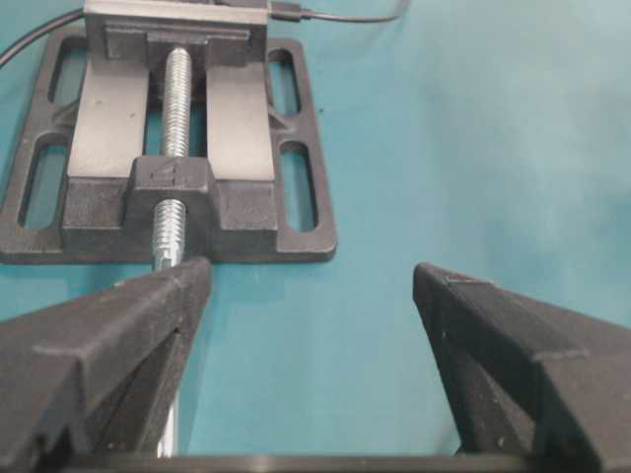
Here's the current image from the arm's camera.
the depth at pixel (477, 162)? Answer in a sentence. Seen from the camera, pixel (477, 162) lies at a depth of 39.0 cm.
Pixel (66, 353) or pixel (427, 95), which one's closer? Answer in a sentence. Looking at pixel (427, 95) and pixel (66, 353), what sits nearer the lens is pixel (66, 353).
How far is pixel (327, 385) from me, looking through this camera? Answer in a sentence. In camera coordinates, pixel (327, 385) has a depth of 27.7 cm.
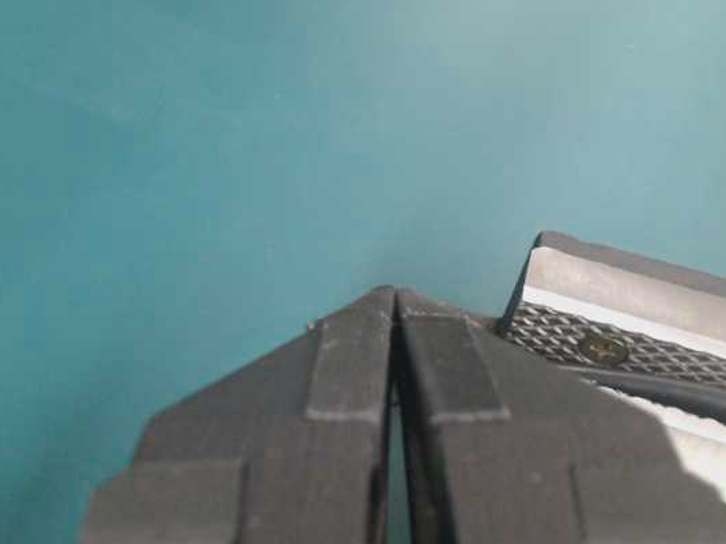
the depth at pixel (112, 153)? Answer in a sentence. Seen from the camera, pixel (112, 153) lies at a depth of 26.9 cm.
Pixel (142, 48) or pixel (260, 297), which one's closer? Answer in a sentence. Looking at pixel (260, 297) and pixel (142, 48), what sits nearer the lens is pixel (260, 297).
How far is pixel (229, 112) from me, looking through this camera? Answer in a sentence. In camera coordinates, pixel (229, 112) has a depth of 28.5 cm.
